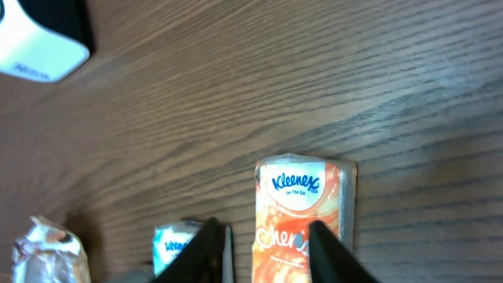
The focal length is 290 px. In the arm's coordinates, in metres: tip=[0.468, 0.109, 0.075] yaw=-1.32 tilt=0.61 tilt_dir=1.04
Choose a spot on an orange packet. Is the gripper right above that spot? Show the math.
Orange packet: pixel (305, 184)
Where the gripper would land: (314, 202)
Offset right in the picture ≈ -0.004 m
Offset up in the picture ≈ 0.008 m
Picture right, in the arm's axes = (cos(yaw), sin(yaw)) = (cos(-1.32), sin(-1.32)) = (0.248, -0.969)
Picture up, in the arm's axes = (-sin(yaw), cos(yaw)) = (0.969, 0.248)
Move = offset right × picture right + offset up × picture up = -0.004 × (0.248, -0.969) + 0.008 × (0.969, 0.248) = (0.007, 0.006) m
Target = tip + move = (0.468, 0.109) + (0.007, 0.006) = (0.475, 0.115) m
Distance to move = √(0.007² + 0.006²) = 0.009 m
Lined up (within 0.02 m)? 0.009 < 0.02, so yes
